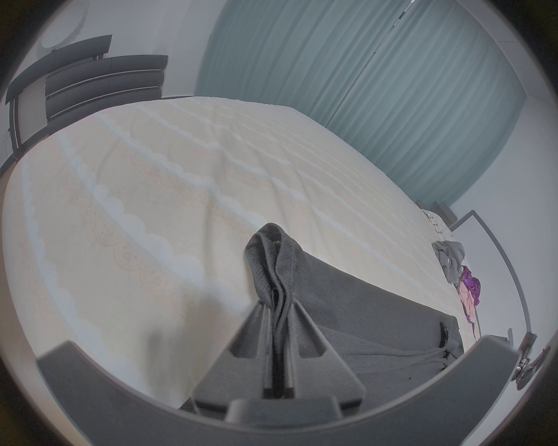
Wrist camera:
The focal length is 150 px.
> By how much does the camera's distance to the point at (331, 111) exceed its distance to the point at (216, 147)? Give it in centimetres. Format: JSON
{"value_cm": 94.7}
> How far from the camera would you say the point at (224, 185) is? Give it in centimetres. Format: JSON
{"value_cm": 15.8}
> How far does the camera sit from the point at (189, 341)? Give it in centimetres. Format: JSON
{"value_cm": 6.8}
